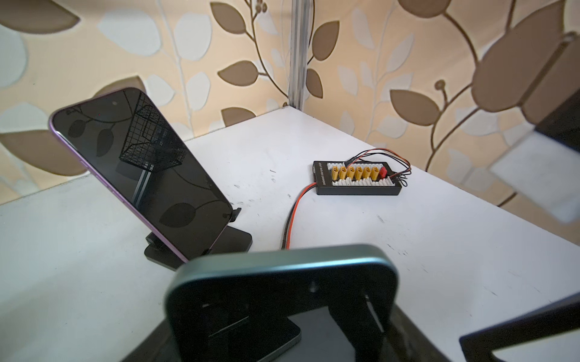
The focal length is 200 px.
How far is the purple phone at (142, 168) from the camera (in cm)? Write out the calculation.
Real span ≈ 7.0 cm
Edge pixels: (115, 195), (178, 136)
Span in the image = √((178 - 115)² + (195 - 136)²) = 86 px
Distance from the camera = focal length · real span / span in the image = 200 · 7.0 / 86 = 16.3 cm
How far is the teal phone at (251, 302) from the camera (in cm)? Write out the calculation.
Real span ≈ 6.9 cm
Edge pixels: (165, 302), (393, 302)
Span in the image = 393 - 165 = 228 px
Distance from the camera = focal length · real span / span in the image = 200 · 6.9 / 228 = 6.1 cm
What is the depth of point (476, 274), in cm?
24.5
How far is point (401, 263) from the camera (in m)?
0.25
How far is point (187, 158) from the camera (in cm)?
20.1
